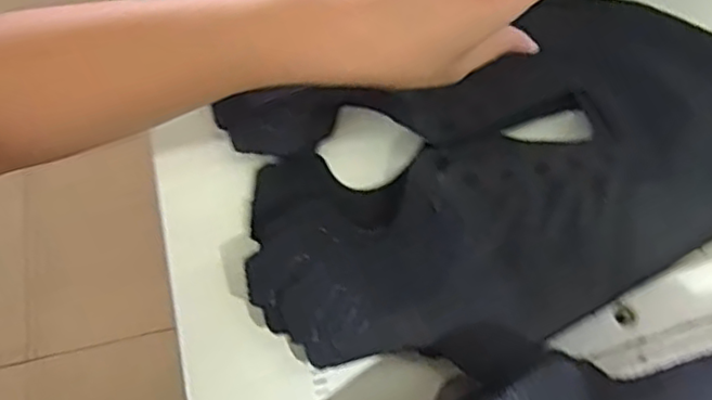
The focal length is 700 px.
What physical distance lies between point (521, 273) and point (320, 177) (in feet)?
0.394

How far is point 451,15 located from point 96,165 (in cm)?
75.4

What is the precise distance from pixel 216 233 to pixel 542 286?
6.86 inches

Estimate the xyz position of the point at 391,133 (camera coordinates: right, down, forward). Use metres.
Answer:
(0.021, -0.039, 0.412)

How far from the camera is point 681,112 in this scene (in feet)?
1.365

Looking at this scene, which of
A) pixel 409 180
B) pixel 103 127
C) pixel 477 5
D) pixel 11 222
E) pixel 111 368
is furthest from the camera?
pixel 111 368

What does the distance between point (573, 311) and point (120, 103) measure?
244 millimetres

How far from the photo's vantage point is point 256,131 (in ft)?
1.290

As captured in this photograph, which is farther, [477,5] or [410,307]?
[410,307]

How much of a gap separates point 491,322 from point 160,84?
0.646 ft

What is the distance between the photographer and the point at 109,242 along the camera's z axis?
104.9 centimetres

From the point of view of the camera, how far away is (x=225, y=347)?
1.192 feet

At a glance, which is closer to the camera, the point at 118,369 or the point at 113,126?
the point at 113,126

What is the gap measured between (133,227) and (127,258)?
6.0 centimetres

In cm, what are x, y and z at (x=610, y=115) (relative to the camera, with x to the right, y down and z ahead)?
(14.7, -4.9, 40.2)

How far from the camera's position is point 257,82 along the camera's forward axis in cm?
32.4

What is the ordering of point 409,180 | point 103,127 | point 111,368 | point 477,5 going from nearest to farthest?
point 477,5
point 103,127
point 409,180
point 111,368

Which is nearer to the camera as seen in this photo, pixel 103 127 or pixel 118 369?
pixel 103 127

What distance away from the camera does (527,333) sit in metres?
0.352

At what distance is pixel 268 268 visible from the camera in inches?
14.15

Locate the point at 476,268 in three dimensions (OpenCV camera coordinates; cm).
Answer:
(6.2, 3.5, 36.3)

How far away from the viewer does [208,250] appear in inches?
14.95

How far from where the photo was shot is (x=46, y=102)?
32.8cm
